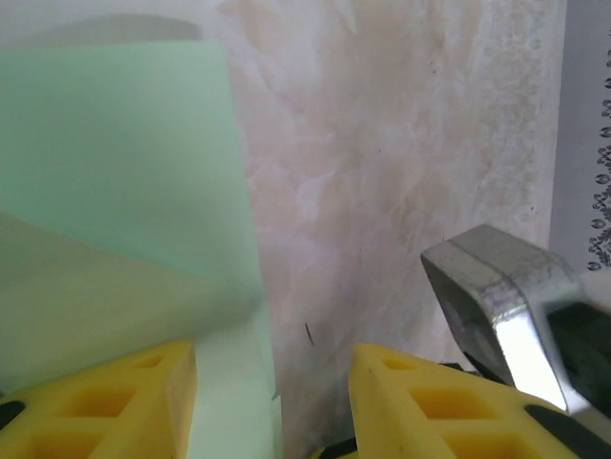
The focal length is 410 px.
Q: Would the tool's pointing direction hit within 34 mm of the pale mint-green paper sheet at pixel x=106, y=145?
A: Nope.
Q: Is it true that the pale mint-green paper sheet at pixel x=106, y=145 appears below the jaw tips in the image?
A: Nope.
